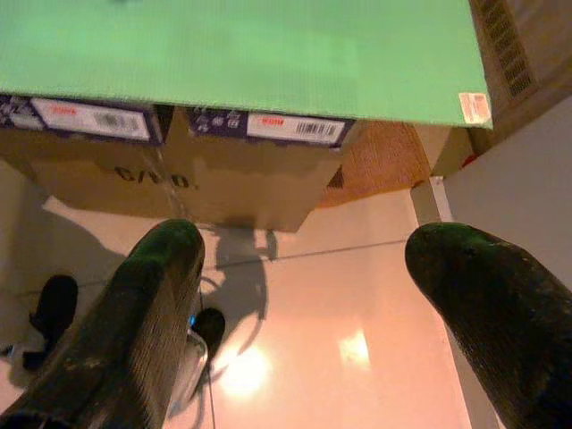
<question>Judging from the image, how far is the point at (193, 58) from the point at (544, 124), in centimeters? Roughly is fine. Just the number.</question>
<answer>54</answer>
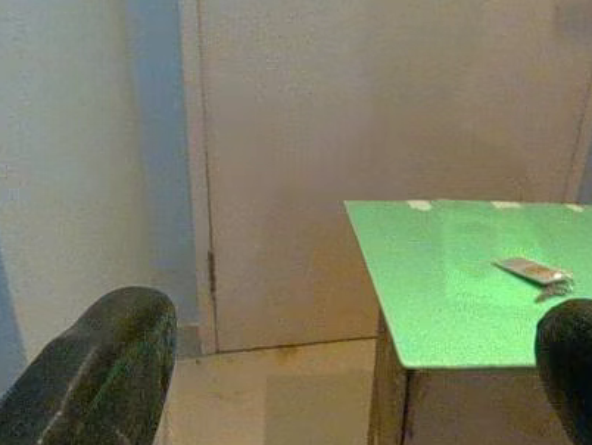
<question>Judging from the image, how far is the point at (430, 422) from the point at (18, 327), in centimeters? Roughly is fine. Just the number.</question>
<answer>42</answer>
